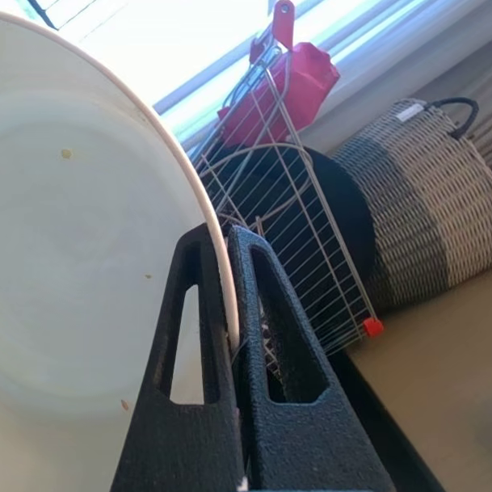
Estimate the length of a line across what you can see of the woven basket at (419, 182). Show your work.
Physical span ≈ 41.9 cm
Edge pixels: (396, 102), (449, 287)
Apparent span = √((449 − 396)² + (287 − 102)²) = 192 px
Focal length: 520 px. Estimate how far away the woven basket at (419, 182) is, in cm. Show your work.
Depth = focal length × physical span / apparent span = 520 × 41.9 / 192 = 113.5 cm
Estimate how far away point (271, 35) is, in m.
0.91
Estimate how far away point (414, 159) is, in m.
1.04
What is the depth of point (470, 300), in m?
1.09
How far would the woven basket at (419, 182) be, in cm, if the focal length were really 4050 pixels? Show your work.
Depth = focal length × physical span / apparent span = 4050 × 41.9 / 192 = 883.8 cm
